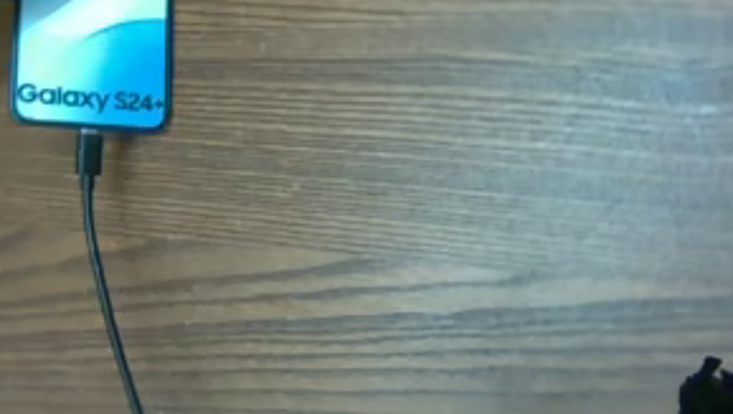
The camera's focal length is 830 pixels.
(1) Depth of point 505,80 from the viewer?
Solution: About 36.1 cm
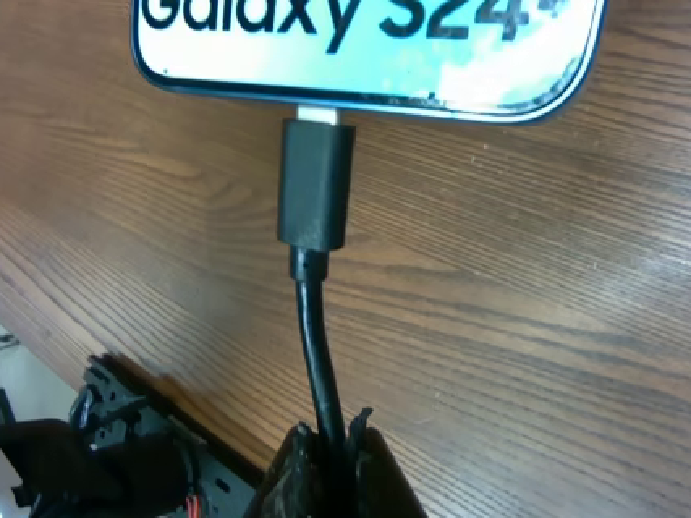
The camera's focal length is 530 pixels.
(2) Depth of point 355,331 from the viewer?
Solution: About 37.5 cm
